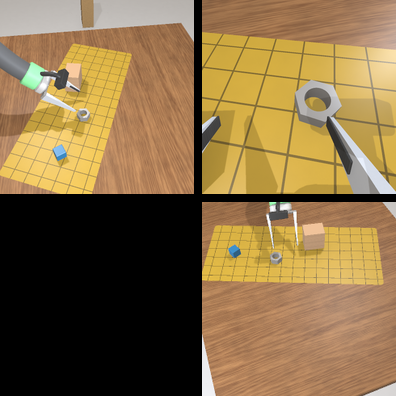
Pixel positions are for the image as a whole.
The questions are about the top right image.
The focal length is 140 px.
If you want to line up with the nut seen at column 319, row 93, is it a left or a right move?

That's right.

How far forward must the end effector still travel before its fingertips draw level with the nut seen at column 319, row 93, in cm?

That'd be 4.2 centimetres.

